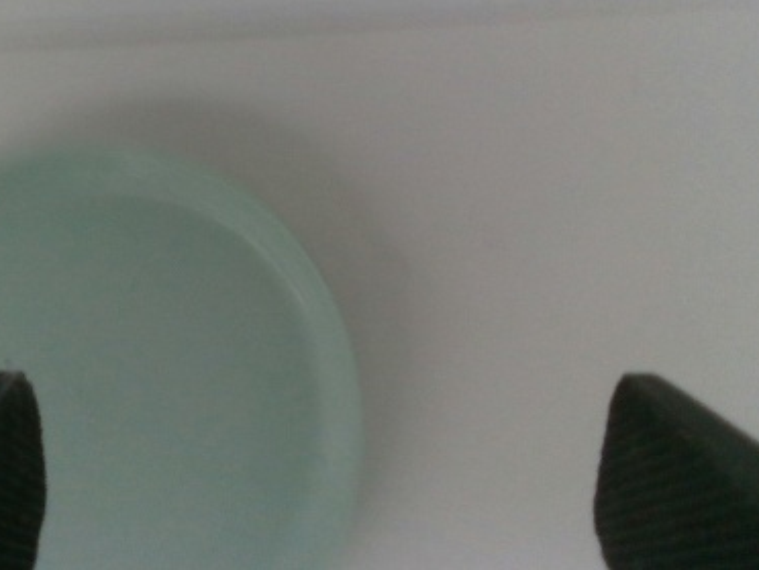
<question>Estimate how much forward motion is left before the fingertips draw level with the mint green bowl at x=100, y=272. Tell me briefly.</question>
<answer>The mint green bowl at x=100, y=272: 0.181 m.</answer>
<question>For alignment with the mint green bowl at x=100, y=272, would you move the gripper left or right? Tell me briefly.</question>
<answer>From what I can see, left.</answer>
